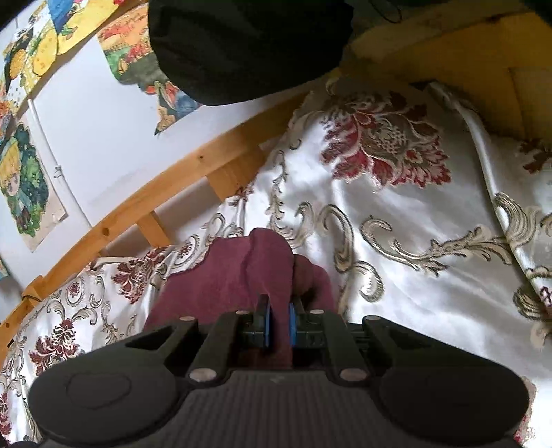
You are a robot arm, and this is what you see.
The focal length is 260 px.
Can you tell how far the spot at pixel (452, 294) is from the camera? 12.4 cm
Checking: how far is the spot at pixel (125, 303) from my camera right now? 42.5 cm
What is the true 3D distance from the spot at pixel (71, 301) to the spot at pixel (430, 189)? 65.3 cm
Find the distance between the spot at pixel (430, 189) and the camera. 19.2 cm
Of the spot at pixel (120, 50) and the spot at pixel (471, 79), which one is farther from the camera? The spot at pixel (120, 50)
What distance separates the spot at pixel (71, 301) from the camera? 41.6 cm
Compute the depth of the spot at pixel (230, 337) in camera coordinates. 7.6 cm
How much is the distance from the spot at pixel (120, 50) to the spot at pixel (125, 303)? 56.4 cm
